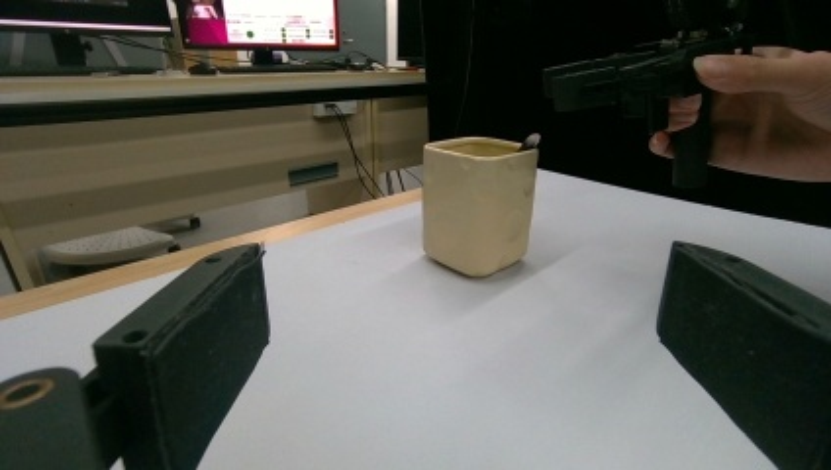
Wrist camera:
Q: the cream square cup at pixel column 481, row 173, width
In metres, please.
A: 0.098 metres.
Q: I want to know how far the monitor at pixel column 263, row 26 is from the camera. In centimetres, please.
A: 163.3 centimetres.
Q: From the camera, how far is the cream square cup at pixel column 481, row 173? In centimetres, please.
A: 33.4 centimetres.
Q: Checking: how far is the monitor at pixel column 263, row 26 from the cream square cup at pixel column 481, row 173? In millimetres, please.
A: 1635 millimetres.
